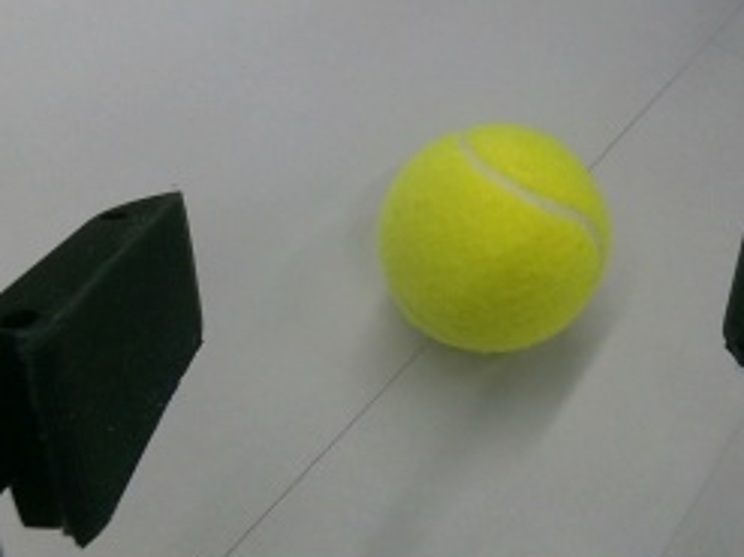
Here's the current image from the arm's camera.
how wide the ball at (x=495, y=239) is (mm)? A rough figure will do. Answer in JSON. Answer: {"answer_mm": 61}
Please report the distance between the lens and the ball at (x=495, y=239). [mm] A rough figure will do. Answer in JSON. Answer: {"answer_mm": 163}
